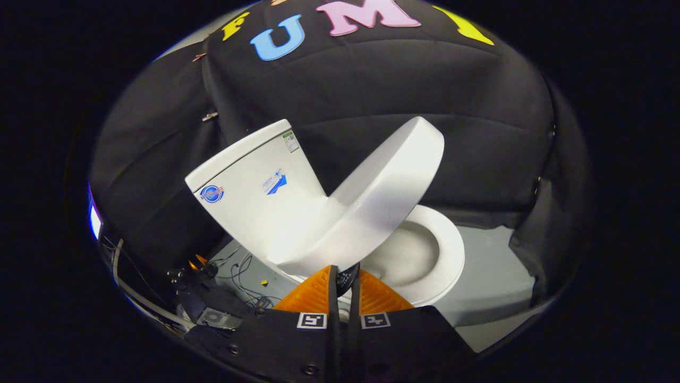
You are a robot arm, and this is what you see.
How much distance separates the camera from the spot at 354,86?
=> 509 millimetres from the camera.
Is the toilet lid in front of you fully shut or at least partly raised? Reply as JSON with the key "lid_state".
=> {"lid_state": "at least partly raised"}
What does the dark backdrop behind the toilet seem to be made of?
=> It seems to be made of black fabric.
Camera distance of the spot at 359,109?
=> Depth: 576 millimetres.
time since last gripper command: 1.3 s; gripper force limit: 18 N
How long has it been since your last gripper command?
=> 1.3 s
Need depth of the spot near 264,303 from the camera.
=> Around 647 millimetres.
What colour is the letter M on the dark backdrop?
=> Pink
